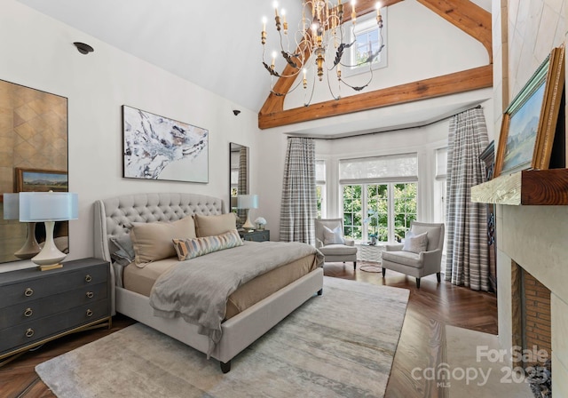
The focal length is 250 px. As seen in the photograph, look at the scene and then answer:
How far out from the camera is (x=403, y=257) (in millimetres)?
3840

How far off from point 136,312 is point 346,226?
4.28 metres

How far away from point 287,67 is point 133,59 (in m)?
2.93

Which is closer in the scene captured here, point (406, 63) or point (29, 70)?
point (29, 70)

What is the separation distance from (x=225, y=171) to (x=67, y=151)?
234 cm

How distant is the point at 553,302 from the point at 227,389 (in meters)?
1.86

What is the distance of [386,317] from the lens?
2.77 m

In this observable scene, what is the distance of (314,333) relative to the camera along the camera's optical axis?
2441mm

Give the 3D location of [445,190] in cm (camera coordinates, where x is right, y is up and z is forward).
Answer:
(282, 15, 443)

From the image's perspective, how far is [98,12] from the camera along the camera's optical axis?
276cm

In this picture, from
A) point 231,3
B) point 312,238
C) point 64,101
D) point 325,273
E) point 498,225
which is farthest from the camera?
point 312,238

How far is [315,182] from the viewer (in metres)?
5.39

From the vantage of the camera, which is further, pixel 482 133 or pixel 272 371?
pixel 482 133

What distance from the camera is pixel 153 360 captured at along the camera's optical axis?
205 cm

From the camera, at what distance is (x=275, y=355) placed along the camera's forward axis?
6.89 ft

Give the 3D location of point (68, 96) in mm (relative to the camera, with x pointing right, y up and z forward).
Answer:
(-2278, 1085, 2697)

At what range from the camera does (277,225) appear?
17.6 feet

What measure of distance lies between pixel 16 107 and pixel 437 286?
5.33 metres

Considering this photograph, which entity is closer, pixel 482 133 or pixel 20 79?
pixel 20 79

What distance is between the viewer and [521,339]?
1.81 meters

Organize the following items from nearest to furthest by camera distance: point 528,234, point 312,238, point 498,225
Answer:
point 528,234, point 498,225, point 312,238

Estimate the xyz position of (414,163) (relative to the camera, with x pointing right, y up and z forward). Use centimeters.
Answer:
(254, 70, 495)

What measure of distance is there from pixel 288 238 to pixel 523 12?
4260 millimetres
